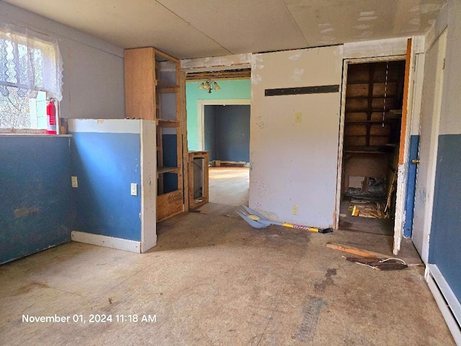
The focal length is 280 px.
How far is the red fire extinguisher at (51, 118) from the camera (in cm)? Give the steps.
Endpoints: (51, 98), (51, 134)
Physical size: about 37.0 cm
Size in the image = 134 - 98 = 36 px
Depth = focal length * physical size / size in the image = 280 * 37.0 / 36 = 287.8 cm
